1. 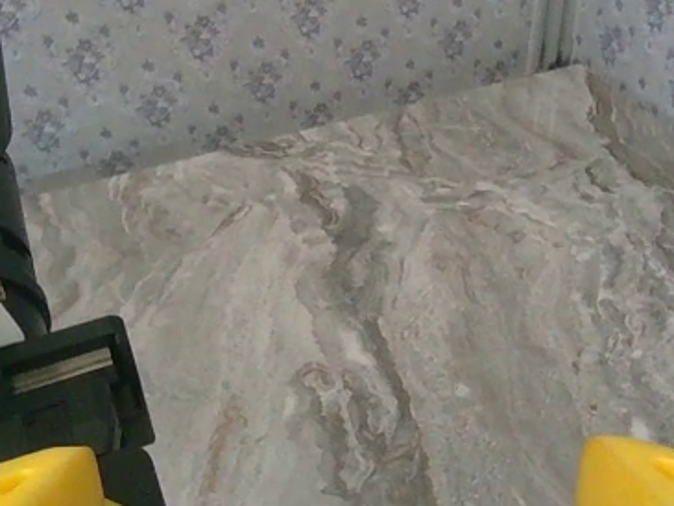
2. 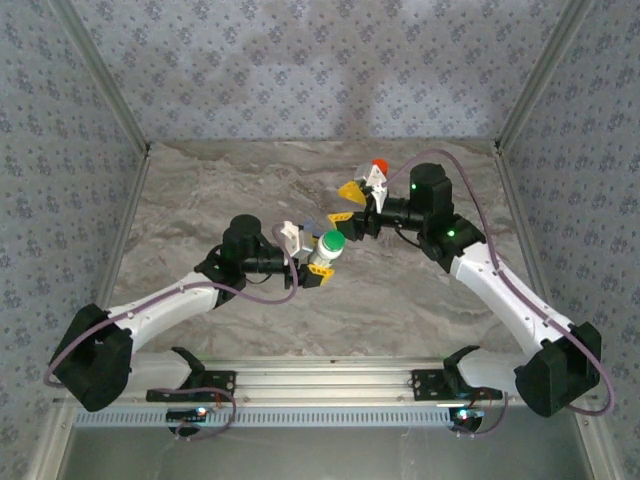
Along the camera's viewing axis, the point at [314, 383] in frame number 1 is 506 millimeters out.
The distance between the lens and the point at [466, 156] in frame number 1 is 698 millimeters.
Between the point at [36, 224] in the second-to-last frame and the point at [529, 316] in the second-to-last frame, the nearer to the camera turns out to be the point at [529, 316] in the second-to-last frame.
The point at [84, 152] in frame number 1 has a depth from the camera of 750 millimeters.
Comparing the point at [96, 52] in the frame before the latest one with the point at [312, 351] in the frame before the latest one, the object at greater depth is the point at [96, 52] in the frame before the latest one.
